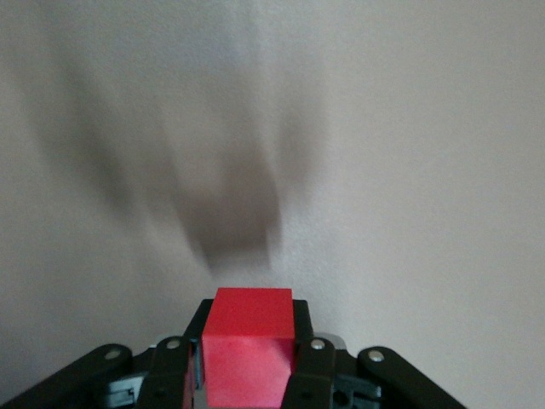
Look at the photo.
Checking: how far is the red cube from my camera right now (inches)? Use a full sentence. Relative to the camera, the red cube sits at a depth of 4.5 inches.
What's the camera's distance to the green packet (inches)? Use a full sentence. This image doesn't seem to have a green packet in it.
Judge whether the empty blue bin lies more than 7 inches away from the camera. I can't answer that: there isn't an empty blue bin in the photo.
